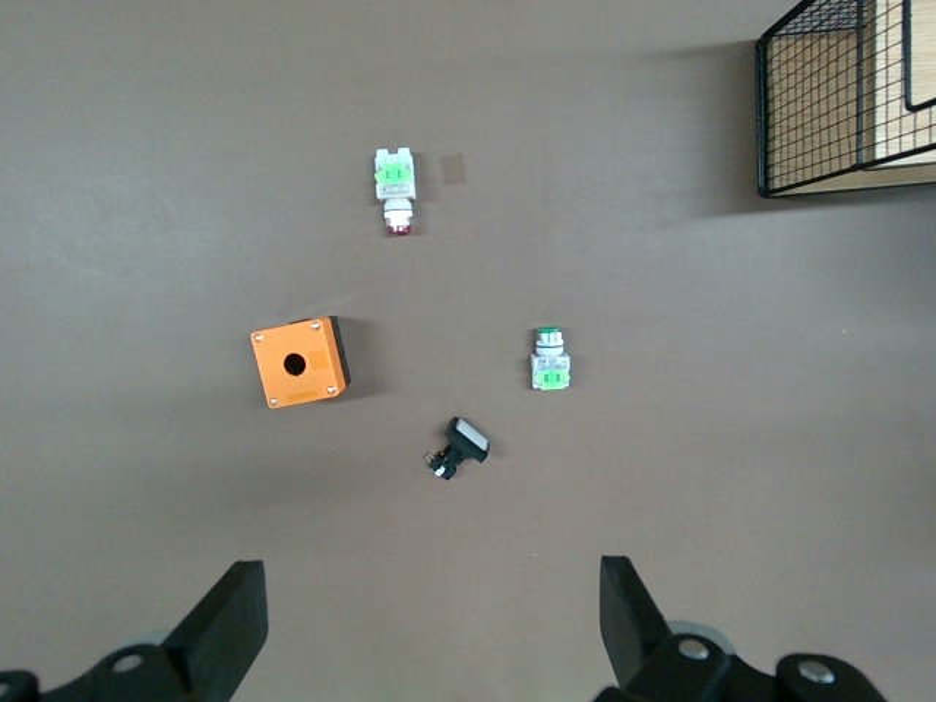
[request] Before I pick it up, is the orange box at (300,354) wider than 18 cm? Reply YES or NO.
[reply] NO
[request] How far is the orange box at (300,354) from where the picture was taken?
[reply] Its depth is about 55.1 cm.
